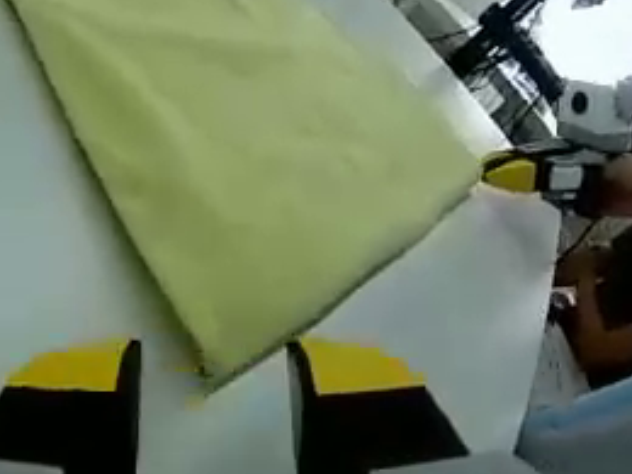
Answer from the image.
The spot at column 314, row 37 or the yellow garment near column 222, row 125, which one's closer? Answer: the yellow garment near column 222, row 125
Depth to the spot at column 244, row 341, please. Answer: 15.4 centimetres
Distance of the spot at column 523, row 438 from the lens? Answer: 27.8 centimetres
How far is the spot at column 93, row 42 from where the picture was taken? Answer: 17.8 centimetres
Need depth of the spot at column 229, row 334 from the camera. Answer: 15.2 centimetres
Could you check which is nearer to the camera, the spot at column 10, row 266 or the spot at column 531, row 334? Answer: the spot at column 10, row 266
